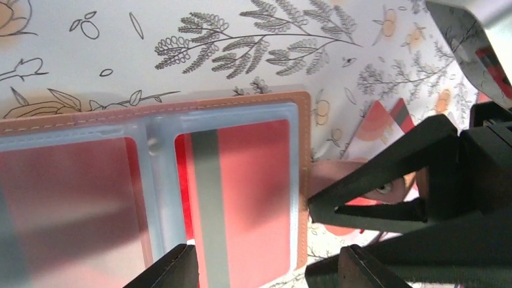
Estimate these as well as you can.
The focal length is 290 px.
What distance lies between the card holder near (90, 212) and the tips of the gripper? 6.2 cm
